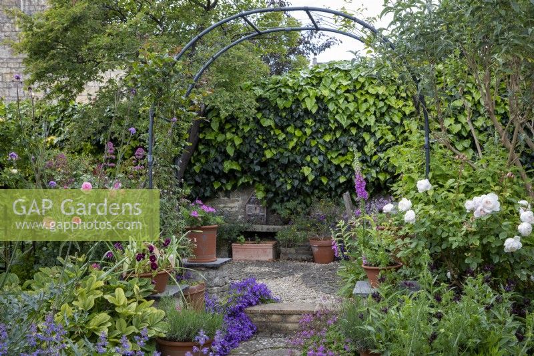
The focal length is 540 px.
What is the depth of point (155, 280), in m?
3.548
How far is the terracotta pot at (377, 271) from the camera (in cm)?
360.0
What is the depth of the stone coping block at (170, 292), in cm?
366.0
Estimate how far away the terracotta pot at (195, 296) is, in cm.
399.2
